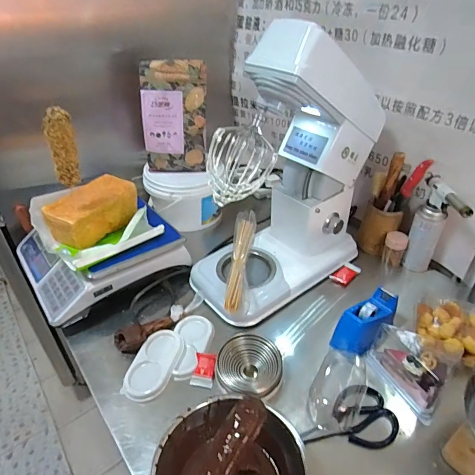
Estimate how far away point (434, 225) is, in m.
0.789
